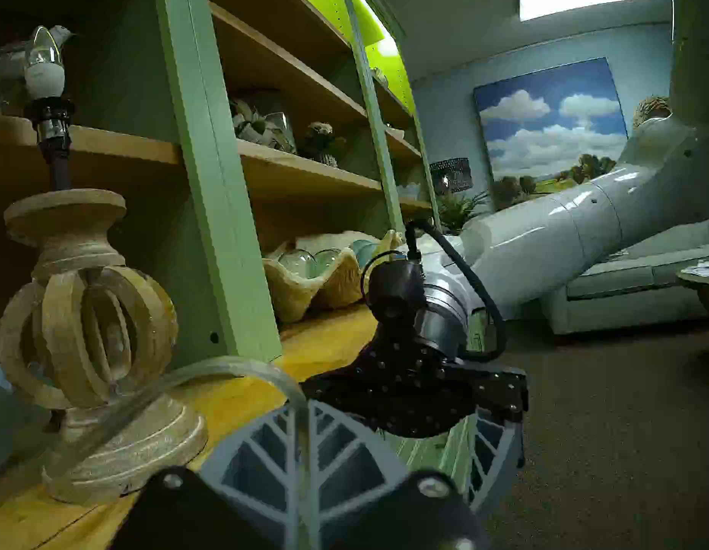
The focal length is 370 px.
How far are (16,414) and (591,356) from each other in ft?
8.837

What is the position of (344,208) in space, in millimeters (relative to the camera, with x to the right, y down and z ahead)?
(-28, -244, 1356)

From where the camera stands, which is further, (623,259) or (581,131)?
(581,131)

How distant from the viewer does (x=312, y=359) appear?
1.655 ft

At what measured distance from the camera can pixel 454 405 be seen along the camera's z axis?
0.758 ft

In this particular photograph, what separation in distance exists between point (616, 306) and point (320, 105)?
235.8cm

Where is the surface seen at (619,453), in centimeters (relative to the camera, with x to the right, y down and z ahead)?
(99.9, 63.9, 125.3)

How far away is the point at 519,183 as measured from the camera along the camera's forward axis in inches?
130.17

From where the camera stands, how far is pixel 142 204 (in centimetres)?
50.5

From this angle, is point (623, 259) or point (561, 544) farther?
point (623, 259)

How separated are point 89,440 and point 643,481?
1539 mm

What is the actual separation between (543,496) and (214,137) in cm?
139.8

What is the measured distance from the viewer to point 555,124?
3.153 metres

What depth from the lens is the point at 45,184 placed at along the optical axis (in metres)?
0.373

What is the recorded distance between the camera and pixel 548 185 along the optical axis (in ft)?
10.581

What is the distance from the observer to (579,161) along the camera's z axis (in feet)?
10.223

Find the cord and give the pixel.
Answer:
(232, 365)

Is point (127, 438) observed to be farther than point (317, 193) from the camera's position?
No
